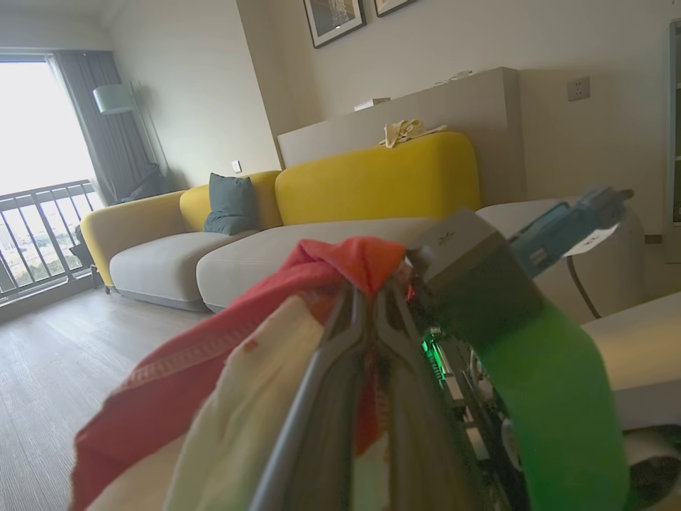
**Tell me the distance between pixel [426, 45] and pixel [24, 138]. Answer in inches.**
116.7 in

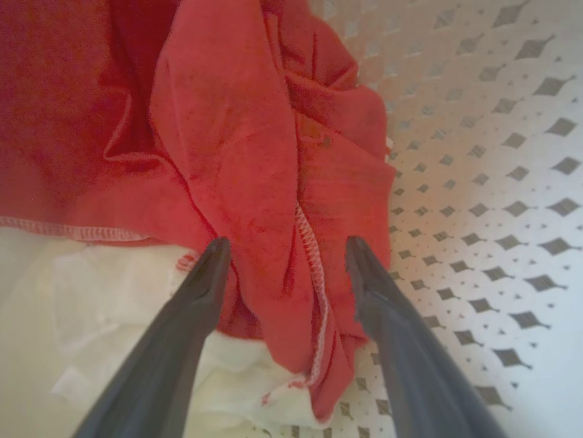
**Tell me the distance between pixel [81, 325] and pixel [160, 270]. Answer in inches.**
1.9 in

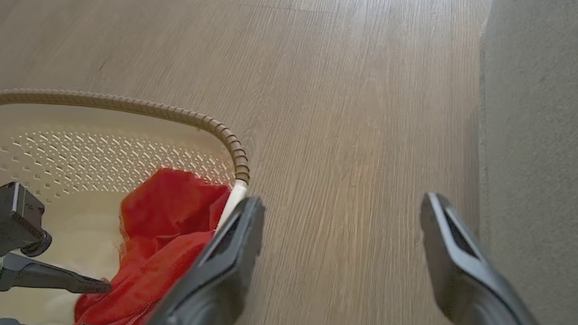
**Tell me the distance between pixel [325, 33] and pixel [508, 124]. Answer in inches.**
13.4 in

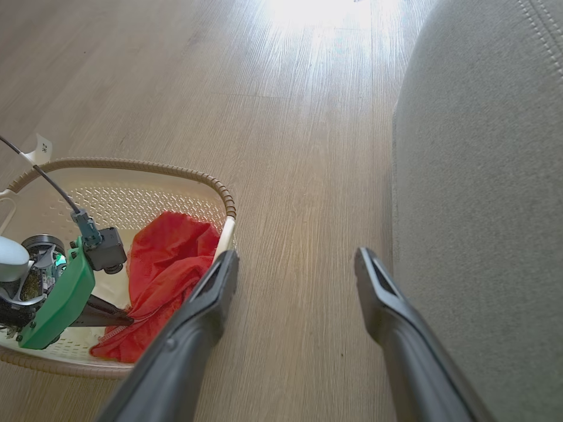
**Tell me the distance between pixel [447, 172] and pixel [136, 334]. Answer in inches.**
14.4 in

